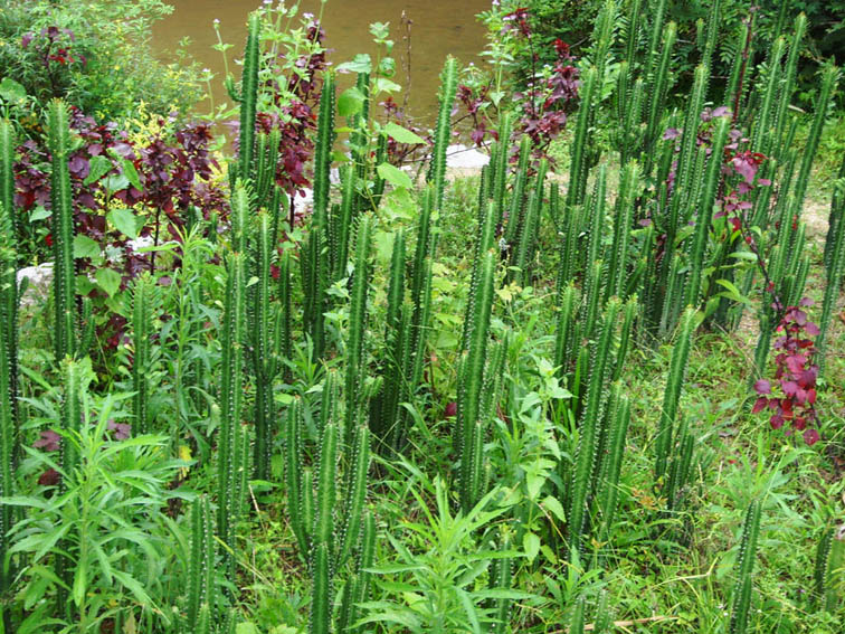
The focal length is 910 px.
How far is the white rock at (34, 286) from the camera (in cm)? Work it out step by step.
Opposite edges: (34, 265), (34, 305)
True size ~ 17.6 cm
Size in the image = 305 - 265 = 40 px
Depth = focal length * true size / size in the image = 910 * 17.6 / 40 = 400.4 cm
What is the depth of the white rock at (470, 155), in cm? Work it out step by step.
Opposite edges: (446, 156), (489, 156)
True size ~ 32.9 cm
Size in the image = 489 - 446 = 43 px
Depth = focal length * true size / size in the image = 910 * 32.9 / 43 = 696.3 cm
